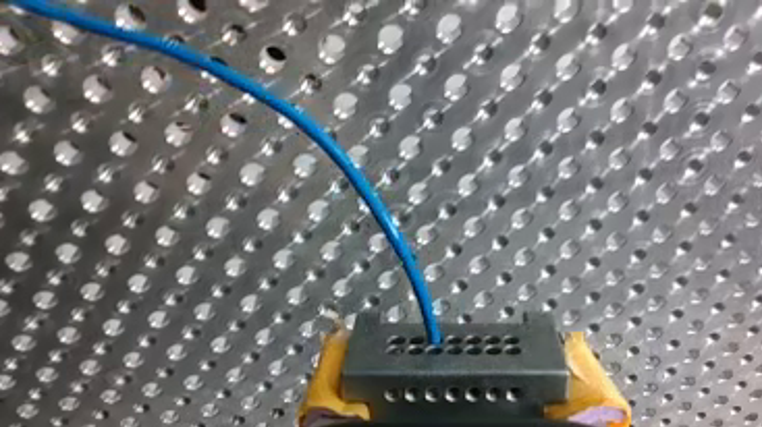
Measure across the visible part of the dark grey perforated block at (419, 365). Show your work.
Actual size: about 4.1 cm
Opposite edges: (341, 365), (565, 365)
Size in pixels = 565 - 341 = 224 px
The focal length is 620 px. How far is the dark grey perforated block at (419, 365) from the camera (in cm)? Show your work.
Depth = focal length * actual size / size in pixels = 620 * 4.1 / 224 = 11.3 cm
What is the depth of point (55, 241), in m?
0.24
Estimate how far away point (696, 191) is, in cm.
26.0
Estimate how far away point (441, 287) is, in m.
0.28
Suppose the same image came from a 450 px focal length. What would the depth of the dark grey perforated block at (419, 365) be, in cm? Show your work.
Depth = focal length * actual size / size in pixels = 450 * 4.1 / 224 = 8.2 cm
